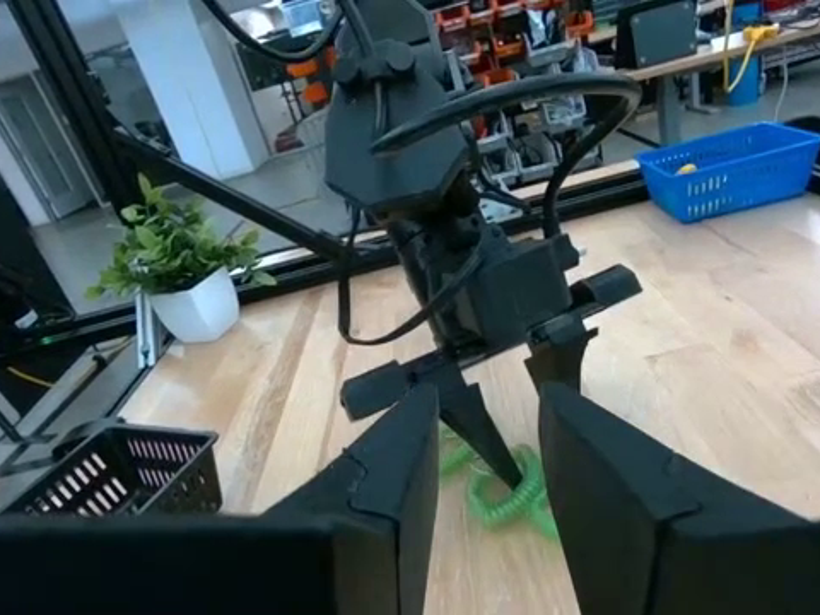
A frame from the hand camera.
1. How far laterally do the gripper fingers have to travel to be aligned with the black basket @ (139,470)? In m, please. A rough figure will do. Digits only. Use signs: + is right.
-0.22
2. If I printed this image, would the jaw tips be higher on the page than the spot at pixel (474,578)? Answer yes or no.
yes
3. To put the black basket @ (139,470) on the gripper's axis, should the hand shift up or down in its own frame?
down
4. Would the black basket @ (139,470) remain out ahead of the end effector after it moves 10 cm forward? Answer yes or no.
yes
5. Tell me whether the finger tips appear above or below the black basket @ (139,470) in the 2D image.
above
